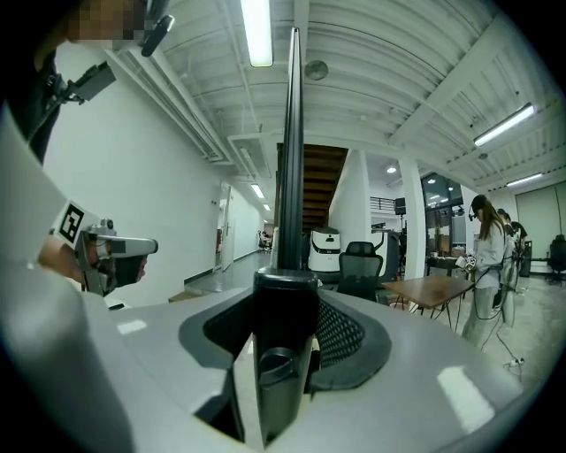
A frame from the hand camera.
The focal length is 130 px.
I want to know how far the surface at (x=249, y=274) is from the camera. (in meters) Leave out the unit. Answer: 2.643
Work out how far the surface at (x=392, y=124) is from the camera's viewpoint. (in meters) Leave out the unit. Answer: 1.380
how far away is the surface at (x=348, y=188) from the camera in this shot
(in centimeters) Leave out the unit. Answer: 229.3
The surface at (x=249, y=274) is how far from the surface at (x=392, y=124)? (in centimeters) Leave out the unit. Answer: 367.8
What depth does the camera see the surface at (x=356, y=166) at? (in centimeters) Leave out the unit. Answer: 202.1
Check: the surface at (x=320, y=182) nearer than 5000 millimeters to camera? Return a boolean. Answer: True
